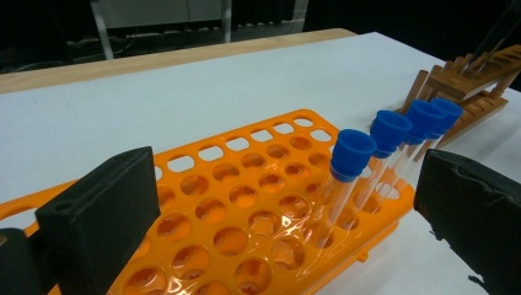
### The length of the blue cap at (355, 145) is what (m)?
Maybe 0.022 meters.

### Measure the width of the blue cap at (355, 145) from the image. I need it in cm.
1.4 centimeters or so.

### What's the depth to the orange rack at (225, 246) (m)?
Maybe 0.147 meters.

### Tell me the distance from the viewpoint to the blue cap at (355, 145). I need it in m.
I'd say 0.112 meters.

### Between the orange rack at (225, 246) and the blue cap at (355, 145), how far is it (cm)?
Close to 8.8 centimeters.

